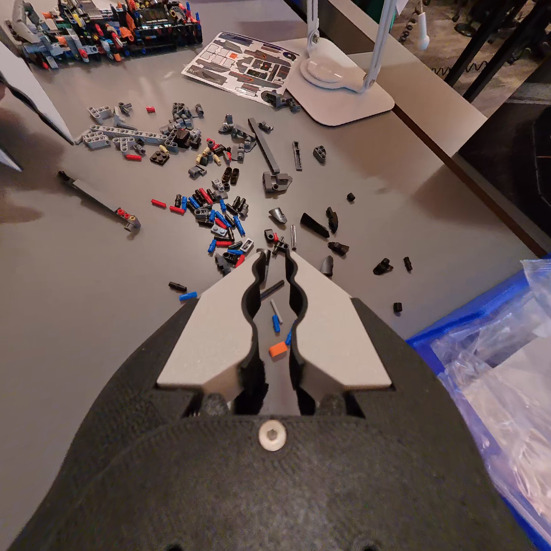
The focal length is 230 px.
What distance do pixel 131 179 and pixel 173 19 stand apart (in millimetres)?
301

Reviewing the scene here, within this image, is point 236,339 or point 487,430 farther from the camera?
point 487,430

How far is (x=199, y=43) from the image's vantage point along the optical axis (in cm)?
38.6

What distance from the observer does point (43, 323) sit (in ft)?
0.63

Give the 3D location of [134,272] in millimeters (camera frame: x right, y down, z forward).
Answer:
(-134, -3, 219)

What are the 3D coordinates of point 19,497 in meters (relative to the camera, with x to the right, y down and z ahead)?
(-0.165, 0.143, 0.149)

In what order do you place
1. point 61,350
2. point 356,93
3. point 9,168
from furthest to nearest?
point 356,93 > point 9,168 > point 61,350

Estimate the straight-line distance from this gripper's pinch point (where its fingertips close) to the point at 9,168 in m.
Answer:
0.31

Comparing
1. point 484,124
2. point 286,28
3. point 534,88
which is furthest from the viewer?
point 286,28

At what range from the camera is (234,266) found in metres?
0.24

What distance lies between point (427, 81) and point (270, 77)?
0.31 m

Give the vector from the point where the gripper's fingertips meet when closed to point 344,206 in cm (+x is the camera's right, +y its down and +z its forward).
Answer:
(8.6, -7.1, 13.6)

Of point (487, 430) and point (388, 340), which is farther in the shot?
point (487, 430)

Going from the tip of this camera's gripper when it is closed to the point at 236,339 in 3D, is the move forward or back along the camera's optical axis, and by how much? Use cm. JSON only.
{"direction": "back", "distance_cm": 7.7}

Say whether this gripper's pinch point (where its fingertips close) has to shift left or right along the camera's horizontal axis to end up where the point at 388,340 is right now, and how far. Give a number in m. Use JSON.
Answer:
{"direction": "right", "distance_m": 0.037}

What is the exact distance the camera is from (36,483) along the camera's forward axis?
0.15 metres

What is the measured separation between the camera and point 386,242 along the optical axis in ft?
0.90

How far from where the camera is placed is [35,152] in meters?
0.26

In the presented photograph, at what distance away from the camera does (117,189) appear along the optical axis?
0.25 meters

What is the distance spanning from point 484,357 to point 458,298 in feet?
0.25

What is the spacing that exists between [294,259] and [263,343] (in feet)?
0.38

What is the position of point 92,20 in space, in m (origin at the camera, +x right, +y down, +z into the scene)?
(-0.245, -0.342, 0.310)

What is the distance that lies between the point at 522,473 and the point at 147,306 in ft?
0.91

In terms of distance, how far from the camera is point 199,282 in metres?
0.22

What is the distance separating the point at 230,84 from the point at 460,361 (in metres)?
0.45

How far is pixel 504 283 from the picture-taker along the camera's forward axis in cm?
25.4
